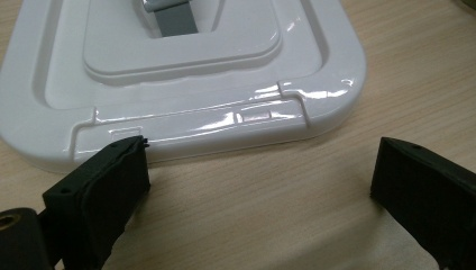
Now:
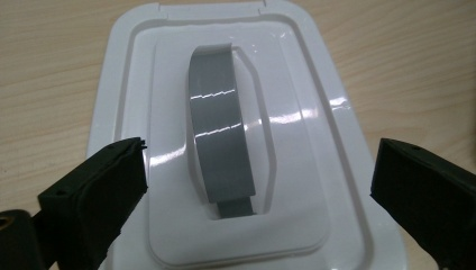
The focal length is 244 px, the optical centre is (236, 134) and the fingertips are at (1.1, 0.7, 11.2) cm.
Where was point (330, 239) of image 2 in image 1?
[282, 54]
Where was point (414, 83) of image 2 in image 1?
out of view
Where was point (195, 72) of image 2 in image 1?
out of view
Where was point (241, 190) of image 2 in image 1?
out of view
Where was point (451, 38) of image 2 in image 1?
out of view
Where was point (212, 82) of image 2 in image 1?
out of view
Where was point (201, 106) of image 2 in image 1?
out of view
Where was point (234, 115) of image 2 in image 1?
out of view
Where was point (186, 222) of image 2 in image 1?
[125, 40]
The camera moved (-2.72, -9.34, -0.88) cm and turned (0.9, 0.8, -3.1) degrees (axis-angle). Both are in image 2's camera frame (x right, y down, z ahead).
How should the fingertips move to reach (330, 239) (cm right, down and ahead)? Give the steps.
Match in image 1: (282, 54)
Lens distortion: small
Corrected for the turn = (282, 54) rotated by (-0.9, -0.8, 3.1) degrees = (282, 61)
Disparity in y = 61 - 239 = -178 px
Pixels from centre = 61 - 134 = -73 px
Depth = (focal length × move down - pixels from centre × move ahead) / disparity = (244 × (-9.34) - (-73) × (-0.88)) / (-178) = (-2278.96 - 64.24) / (-178) = -2343.2 / (-178) = 13.2 cm
Right of the camera = (x - centre x) × depth / focal length = (330 - 236) × 13.2 / 244 = 5.1 cm
Down from the camera = (y - centre y) × depth / focal length = (239 - 134) × 13.2 / 244 = 5.7 cm
Offset = (right, down, depth) - fingertips = (5.1, 5.7, 13.2) - (1.1, 0.7, 11.2) = (4.0, 5.0, 2.0) cm
Is that point where the fingertips would close? no
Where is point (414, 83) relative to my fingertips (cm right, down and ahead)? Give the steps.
Match in image 1: out of view, so can't triangulate
Depth by eye ≈ 19.1 cm
Right of the camera ≈ 14.1 cm
Down from the camera ≈ -4.0 cm
Offset = (right, down, depth) - fingertips = (14.1, -4.0, 19.1) - (1.1, 0.7, 11.2) = (13.0, -4.7, 7.9) cm
Is that point where the fingertips would close? no
